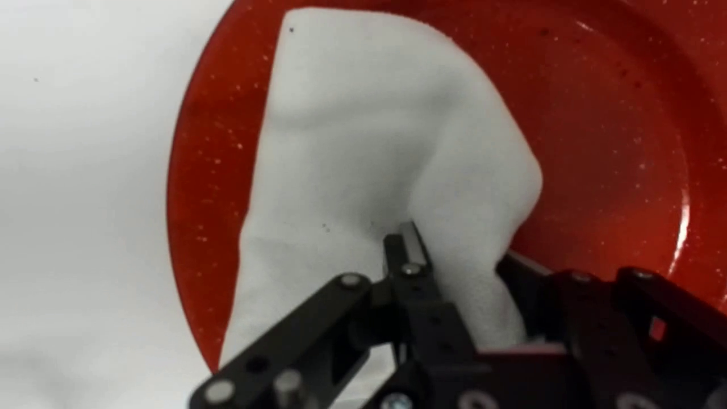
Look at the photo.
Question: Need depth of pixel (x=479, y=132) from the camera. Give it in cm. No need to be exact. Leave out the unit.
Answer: 15

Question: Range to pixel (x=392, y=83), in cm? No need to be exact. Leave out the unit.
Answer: 15

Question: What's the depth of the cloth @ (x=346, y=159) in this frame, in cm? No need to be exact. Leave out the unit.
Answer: 16

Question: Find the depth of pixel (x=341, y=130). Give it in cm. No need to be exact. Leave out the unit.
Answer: 16

